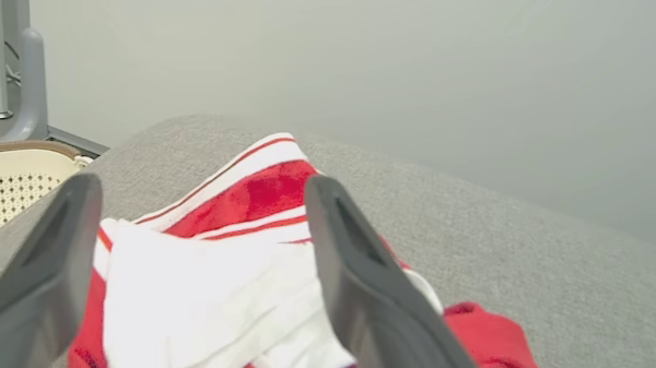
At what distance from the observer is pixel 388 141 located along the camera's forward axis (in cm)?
71.9

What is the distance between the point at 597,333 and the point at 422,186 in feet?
0.45

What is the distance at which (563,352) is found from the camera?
0.931 feet

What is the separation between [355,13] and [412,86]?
0.368 feet

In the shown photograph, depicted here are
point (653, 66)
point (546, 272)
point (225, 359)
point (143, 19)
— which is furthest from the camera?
point (143, 19)

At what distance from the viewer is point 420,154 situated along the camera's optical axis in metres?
0.72

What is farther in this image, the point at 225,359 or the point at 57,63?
the point at 57,63

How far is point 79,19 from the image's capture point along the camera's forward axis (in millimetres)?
750

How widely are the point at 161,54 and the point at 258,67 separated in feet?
0.51

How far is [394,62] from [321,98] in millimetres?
105

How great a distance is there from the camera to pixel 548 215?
0.40 metres

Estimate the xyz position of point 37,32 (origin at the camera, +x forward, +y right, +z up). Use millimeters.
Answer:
(787, -465, 247)

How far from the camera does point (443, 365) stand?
71mm

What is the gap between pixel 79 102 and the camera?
0.84 m

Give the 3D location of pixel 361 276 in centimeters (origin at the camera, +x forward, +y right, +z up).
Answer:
(8.2, 0.5, -1.4)

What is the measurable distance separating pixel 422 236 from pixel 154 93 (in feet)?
1.88

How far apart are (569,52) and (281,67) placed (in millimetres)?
325

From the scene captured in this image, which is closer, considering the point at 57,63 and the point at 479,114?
the point at 479,114

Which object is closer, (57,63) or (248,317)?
(248,317)

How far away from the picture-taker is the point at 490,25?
619mm

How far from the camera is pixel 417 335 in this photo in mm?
74

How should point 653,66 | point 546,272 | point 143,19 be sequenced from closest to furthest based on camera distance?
point 546,272 < point 653,66 < point 143,19

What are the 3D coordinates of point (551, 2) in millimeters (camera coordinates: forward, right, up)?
(595, 229, 190)
